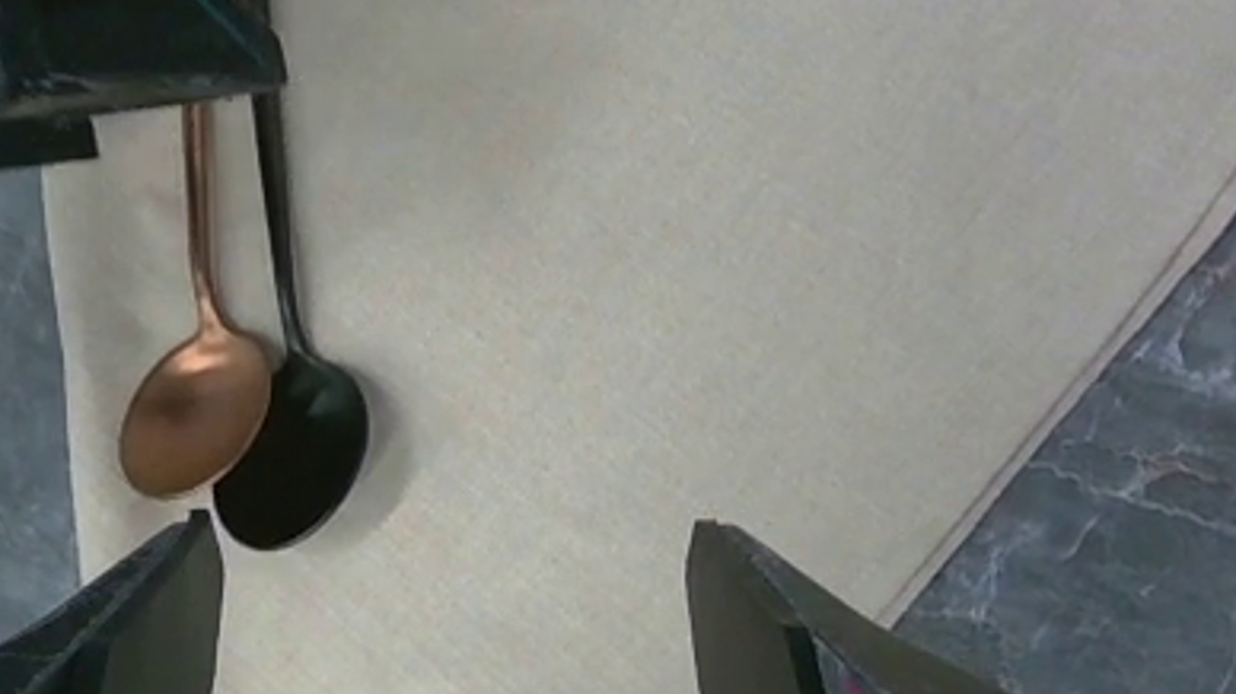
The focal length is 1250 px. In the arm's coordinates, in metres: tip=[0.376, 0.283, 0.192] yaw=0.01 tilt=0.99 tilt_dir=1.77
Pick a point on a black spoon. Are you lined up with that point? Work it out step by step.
Black spoon: at (301, 469)
Spot straight below the gripper: (651, 530)
Offset right in the picture ≈ -0.086 m
Offset up in the picture ≈ 0.017 m
Picture right, in the arm's axes = (cos(yaw), sin(yaw)) = (cos(0.01), sin(0.01)) = (1.000, 0.010)
Picture up, in the arm's axes = (-sin(yaw), cos(yaw)) = (-0.010, 1.000)
Move = offset right × picture right + offset up × picture up = -0.086 × (1.000, 0.010) + 0.017 × (-0.010, 1.000) = (-0.086, 0.016) m
Goal = tip + move = (0.376, 0.283) + (-0.086, 0.016) = (0.290, 0.299) m
Distance to move = √((-0.086)² + 0.016²) = 0.087 m
Lined up (within 0.02 m)? 0.087 ≥ 0.02, so no
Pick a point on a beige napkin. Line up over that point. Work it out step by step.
Beige napkin: at (797, 49)
Spot straight below the gripper: (651, 530)
Offset right in the picture ≈ 0.041 m
Offset up in the picture ≈ 0.119 m
Picture right, in the arm's axes = (cos(yaw), sin(yaw)) = (cos(0.01), sin(0.01)) = (1.000, 0.010)
Picture up, in the arm's axes = (-sin(yaw), cos(yaw)) = (-0.010, 1.000)
Move = offset right × picture right + offset up × picture up = 0.041 × (1.000, 0.010) + 0.119 × (-0.010, 1.000) = (0.040, 0.119) m
Goal = tip + move = (0.376, 0.283) + (0.040, 0.119) = (0.416, 0.402) m
Distance to move = √(0.040² + 0.119²) = 0.126 m
Lined up already (within 0.02 m)? 0.126 ≥ 0.02, so no
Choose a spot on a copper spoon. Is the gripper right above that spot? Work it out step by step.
Copper spoon: at (202, 399)
Spot straight below the gripper: (651, 530)
Offset right in the picture ≈ -0.117 m
Offset up in the picture ≈ 0.036 m
Picture right, in the arm's axes = (cos(yaw), sin(yaw)) = (cos(0.01), sin(0.01)) = (1.000, 0.010)
Picture up, in the arm's axes = (-sin(yaw), cos(yaw)) = (-0.010, 1.000)
Move = offset right × picture right + offset up × picture up = -0.117 × (1.000, 0.010) + 0.036 × (-0.010, 1.000) = (-0.117, 0.035) m
Goal = tip + move = (0.376, 0.283) + (-0.117, 0.035) = (0.259, 0.318) m
Distance to move = √((-0.117)² + 0.035²) = 0.122 m
Lined up (within 0.02 m)? 0.122 ≥ 0.02, so no
